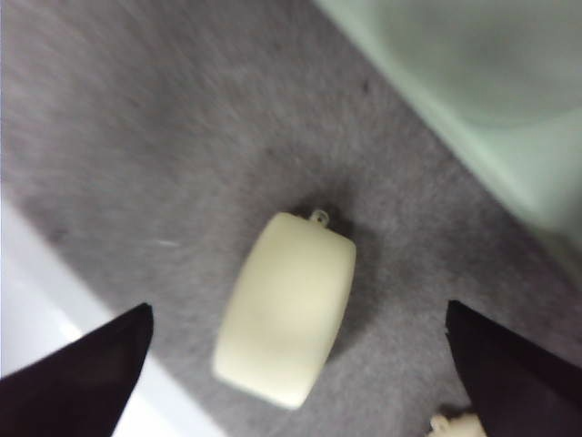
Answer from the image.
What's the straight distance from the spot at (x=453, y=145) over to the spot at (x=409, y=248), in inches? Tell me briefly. Looks like 1.5 in.
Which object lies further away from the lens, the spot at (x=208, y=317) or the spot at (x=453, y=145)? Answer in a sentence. My answer is the spot at (x=208, y=317).
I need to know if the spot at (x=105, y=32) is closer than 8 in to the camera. Yes
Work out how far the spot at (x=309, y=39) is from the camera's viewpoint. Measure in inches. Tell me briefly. Depth: 5.7 in.
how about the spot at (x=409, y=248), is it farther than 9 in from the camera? No
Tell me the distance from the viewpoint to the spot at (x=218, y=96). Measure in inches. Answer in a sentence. The spot at (x=218, y=96) sits about 6.0 in away.
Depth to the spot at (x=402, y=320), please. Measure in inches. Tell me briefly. Maybe 6.1 in.
